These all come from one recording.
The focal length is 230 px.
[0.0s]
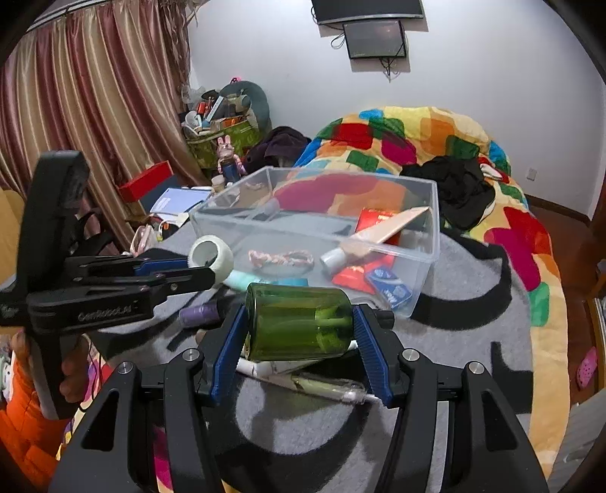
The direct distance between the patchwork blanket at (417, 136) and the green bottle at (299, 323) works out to 86 centimeters.
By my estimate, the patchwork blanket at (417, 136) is 70 centimeters from the camera.
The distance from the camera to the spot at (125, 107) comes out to 115 centimeters.
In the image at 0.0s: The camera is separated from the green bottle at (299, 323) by 10 centimeters.
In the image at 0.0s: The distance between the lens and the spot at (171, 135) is 155 centimeters.
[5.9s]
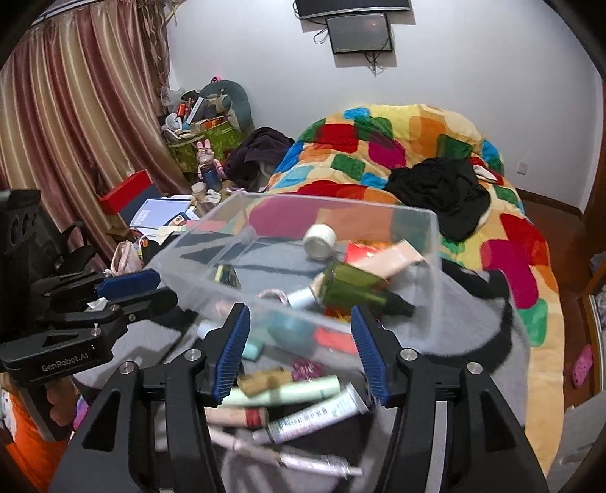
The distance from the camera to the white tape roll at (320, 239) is 27 centimeters.
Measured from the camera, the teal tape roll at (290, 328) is 16 centimeters away.
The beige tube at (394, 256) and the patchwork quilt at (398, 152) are 62 centimeters apart.
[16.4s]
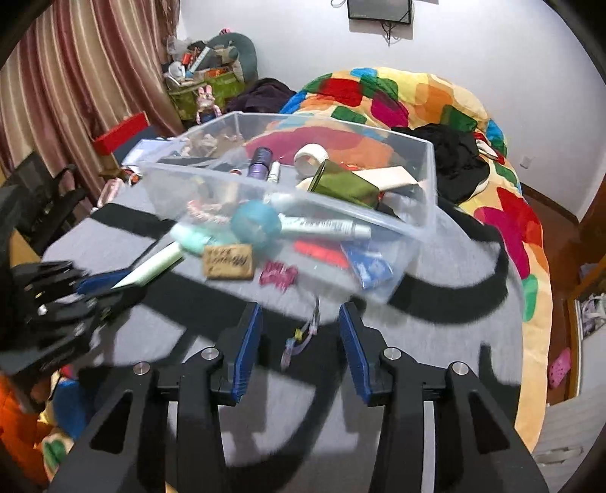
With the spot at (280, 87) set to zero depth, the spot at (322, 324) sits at -75 centimeters.
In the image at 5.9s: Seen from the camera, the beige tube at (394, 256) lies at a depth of 23 centimeters.
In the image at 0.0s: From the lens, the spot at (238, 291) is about 24 centimeters away.
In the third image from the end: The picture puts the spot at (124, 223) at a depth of 143 centimeters.
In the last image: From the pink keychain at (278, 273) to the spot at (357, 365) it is 10 centimeters.
